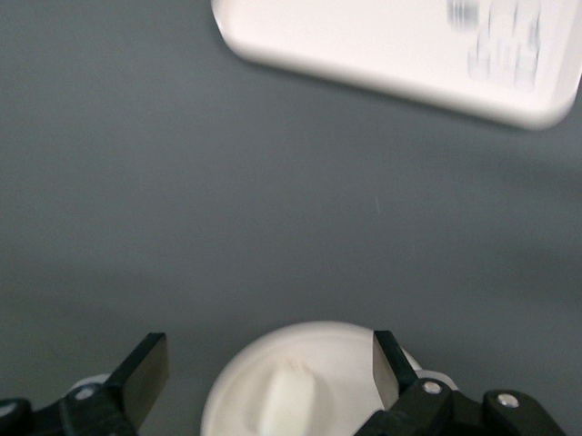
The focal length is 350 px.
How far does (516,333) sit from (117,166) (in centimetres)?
37.7

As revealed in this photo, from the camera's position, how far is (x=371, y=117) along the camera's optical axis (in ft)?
0.986

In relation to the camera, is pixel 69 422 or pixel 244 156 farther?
pixel 244 156

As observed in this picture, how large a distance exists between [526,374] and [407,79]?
278 millimetres

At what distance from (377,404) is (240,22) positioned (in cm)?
34.7

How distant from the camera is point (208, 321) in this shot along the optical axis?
1.015ft

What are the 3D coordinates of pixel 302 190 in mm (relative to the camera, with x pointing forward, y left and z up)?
(304, -7, 27)

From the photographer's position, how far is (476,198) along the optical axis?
0.302 meters

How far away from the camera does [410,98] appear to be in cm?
29.9

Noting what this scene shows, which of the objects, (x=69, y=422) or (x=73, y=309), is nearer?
(x=69, y=422)

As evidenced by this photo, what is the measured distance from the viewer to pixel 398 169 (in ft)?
0.991

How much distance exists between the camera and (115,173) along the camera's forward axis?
30.5cm

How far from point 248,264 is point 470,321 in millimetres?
200

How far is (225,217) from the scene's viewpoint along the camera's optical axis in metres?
0.305

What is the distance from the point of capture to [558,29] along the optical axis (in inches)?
11.48

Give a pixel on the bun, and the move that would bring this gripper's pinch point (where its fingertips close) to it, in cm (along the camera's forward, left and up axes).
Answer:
[289, 404], offset (13.5, -0.7, -9.4)

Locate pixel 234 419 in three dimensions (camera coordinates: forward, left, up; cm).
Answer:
(29.7, 5.1, -16.7)
